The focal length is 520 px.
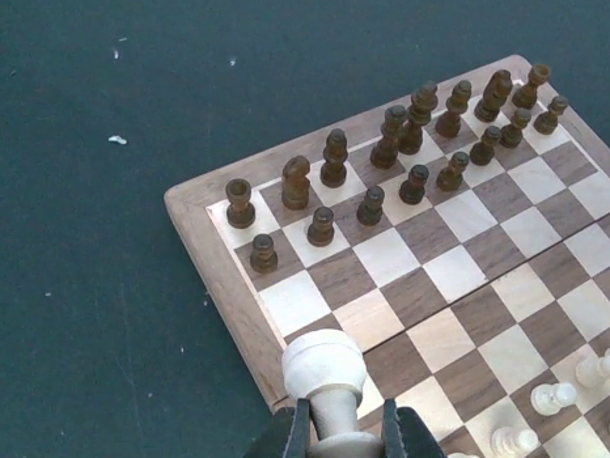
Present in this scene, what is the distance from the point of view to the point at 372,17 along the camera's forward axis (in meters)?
0.435

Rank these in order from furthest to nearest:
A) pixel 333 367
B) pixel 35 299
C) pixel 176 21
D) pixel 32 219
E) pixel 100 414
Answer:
pixel 176 21
pixel 32 219
pixel 35 299
pixel 100 414
pixel 333 367

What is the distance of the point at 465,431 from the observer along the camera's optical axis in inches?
10.07

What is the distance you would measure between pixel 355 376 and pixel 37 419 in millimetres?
248

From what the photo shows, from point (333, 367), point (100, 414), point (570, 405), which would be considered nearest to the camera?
point (333, 367)

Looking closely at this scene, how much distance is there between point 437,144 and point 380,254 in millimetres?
95

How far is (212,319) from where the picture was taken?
0.995 ft

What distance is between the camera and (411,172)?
0.304 metres

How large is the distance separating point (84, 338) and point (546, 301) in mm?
268

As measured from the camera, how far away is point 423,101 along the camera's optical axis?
11.87 inches

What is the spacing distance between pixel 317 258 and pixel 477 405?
0.119 m

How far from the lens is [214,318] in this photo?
30.4 cm

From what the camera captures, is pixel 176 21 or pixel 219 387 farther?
pixel 176 21

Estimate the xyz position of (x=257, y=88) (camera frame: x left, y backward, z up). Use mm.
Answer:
(35, -390, 104)

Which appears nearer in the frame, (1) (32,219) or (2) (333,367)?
(2) (333,367)

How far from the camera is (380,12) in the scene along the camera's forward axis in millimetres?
440

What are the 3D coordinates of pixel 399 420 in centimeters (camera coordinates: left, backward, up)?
(-1.6, -8.2, -3.1)

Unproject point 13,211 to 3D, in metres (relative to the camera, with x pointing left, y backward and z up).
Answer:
(0.180, -0.332, 0.011)

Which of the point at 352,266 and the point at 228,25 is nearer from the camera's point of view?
the point at 352,266

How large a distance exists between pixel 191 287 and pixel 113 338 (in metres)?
0.052

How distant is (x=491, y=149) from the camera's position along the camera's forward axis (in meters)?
0.329

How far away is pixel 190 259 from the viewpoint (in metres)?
0.321

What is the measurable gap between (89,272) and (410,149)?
213mm
